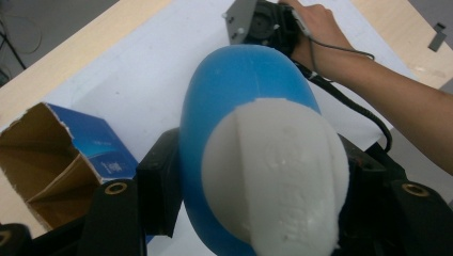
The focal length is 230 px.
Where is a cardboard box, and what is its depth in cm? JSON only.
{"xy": [65, 154], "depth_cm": 46.3}
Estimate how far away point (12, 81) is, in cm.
51.0
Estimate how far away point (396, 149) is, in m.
1.060
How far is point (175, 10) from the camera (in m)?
0.503
